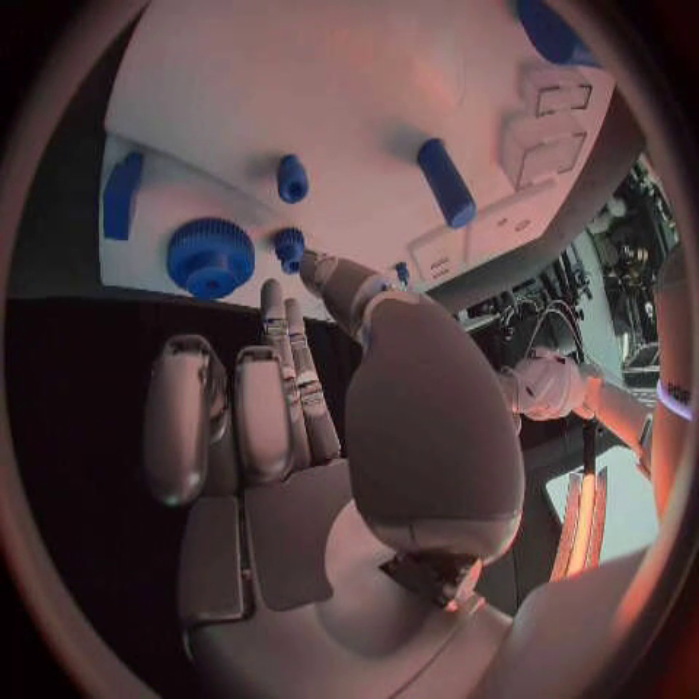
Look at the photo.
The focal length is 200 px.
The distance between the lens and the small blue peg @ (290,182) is 7 centimeters.
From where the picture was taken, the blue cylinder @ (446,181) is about 7 centimeters away.
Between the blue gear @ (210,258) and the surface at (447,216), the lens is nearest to the surface at (447,216).
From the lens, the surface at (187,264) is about 10 centimeters away.
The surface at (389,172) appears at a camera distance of 9 centimeters.
